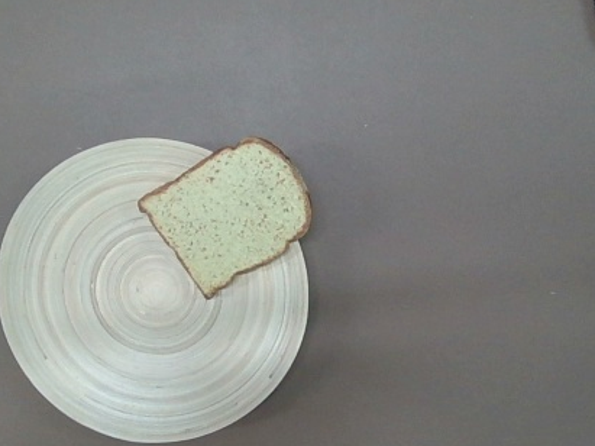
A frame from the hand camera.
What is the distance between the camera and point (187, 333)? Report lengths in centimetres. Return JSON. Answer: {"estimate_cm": 55.8}
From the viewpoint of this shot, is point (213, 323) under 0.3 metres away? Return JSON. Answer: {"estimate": false}
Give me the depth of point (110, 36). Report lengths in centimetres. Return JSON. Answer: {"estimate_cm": 53.7}
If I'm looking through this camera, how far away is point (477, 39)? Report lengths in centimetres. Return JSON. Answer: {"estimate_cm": 56.2}
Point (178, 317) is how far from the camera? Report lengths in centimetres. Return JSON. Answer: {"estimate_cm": 55.8}
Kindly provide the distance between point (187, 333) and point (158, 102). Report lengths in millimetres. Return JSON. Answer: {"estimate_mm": 231}
